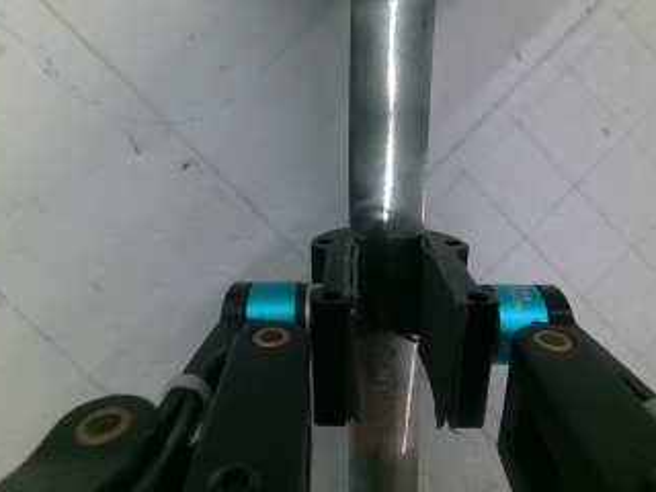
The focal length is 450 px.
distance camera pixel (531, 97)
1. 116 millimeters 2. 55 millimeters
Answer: 1.
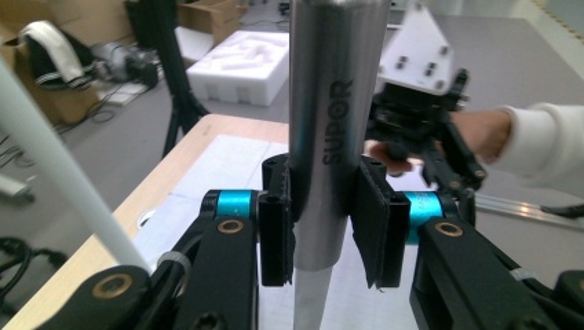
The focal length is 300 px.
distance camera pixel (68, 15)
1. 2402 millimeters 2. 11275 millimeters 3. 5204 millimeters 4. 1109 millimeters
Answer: 1.
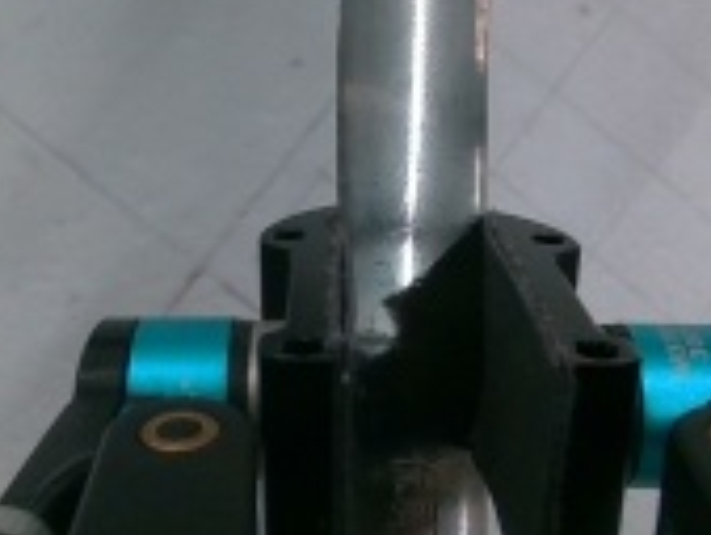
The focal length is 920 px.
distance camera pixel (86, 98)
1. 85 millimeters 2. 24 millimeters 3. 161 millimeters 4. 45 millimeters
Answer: 3.
